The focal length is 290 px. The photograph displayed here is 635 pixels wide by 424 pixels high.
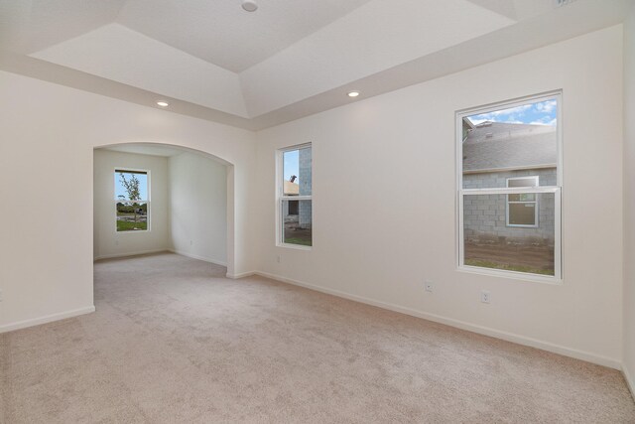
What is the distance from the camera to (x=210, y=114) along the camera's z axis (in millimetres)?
4441

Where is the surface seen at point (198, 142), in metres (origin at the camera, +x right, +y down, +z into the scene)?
(-1.90, -1.11, 4.65)

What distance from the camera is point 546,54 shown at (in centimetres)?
259

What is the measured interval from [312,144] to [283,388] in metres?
3.35

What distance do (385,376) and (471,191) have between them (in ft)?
6.67

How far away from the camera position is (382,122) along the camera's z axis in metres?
3.67

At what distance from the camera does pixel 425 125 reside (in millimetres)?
3320

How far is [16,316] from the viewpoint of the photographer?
3076 millimetres

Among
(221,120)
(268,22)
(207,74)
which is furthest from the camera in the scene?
(221,120)

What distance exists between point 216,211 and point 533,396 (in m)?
6.29

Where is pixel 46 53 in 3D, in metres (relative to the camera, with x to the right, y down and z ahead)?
(-2.57, -1.50, 2.75)

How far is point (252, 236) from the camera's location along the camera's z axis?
5.48 meters

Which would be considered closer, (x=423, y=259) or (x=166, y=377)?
(x=166, y=377)

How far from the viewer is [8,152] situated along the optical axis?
305 cm

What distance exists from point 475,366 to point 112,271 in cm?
636

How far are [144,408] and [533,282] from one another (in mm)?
3236

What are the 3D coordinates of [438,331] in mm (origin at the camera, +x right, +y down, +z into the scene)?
(1250, 1235, 3018)

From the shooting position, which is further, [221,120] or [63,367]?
[221,120]

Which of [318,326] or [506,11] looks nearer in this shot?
[506,11]

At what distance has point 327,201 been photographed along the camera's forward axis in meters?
4.30

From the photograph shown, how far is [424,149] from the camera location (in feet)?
10.9

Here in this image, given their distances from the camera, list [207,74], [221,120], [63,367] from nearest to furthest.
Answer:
1. [63,367]
2. [207,74]
3. [221,120]

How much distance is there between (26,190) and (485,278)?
4924 millimetres
